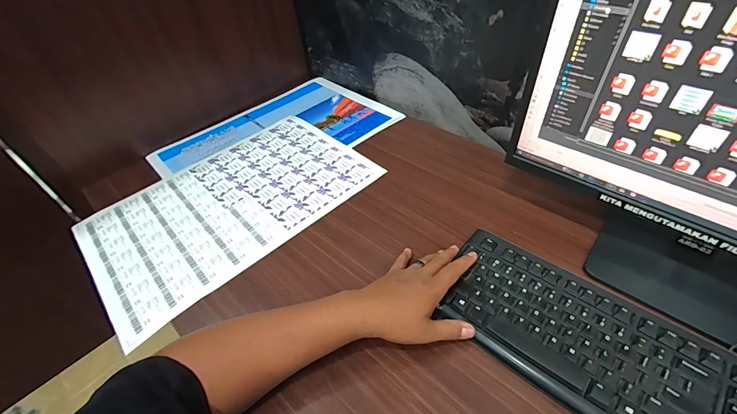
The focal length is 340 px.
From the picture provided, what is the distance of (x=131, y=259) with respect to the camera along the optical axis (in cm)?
56.3

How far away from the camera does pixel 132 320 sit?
1.595ft

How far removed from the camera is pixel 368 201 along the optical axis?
1.972 feet

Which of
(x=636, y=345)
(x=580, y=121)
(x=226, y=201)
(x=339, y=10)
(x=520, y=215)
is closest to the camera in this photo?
(x=636, y=345)

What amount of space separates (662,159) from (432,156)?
362 millimetres

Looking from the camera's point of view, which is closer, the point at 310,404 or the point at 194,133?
the point at 310,404

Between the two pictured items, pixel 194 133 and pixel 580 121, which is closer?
pixel 580 121

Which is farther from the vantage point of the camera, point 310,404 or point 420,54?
point 420,54

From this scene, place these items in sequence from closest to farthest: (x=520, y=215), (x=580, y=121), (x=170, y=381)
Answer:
1. (x=170, y=381)
2. (x=580, y=121)
3. (x=520, y=215)

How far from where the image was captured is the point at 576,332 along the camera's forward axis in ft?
1.27

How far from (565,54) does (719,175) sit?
20.1 centimetres

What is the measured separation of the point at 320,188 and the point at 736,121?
542 mm

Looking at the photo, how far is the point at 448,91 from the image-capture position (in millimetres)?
706

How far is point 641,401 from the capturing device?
1.098ft

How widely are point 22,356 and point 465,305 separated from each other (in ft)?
3.15

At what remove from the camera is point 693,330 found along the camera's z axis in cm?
38.5

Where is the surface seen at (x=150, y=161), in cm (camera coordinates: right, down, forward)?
(-47.0, -9.8, 74.8)

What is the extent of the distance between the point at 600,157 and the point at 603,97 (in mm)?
76

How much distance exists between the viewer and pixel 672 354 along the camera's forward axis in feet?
1.18

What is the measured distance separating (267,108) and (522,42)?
60.6cm

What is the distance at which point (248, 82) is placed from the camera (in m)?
0.86

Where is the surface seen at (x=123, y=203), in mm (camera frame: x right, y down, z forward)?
(-471, -7, 666)

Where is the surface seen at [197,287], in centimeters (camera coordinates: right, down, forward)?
(-25.2, 11.9, 51.0)
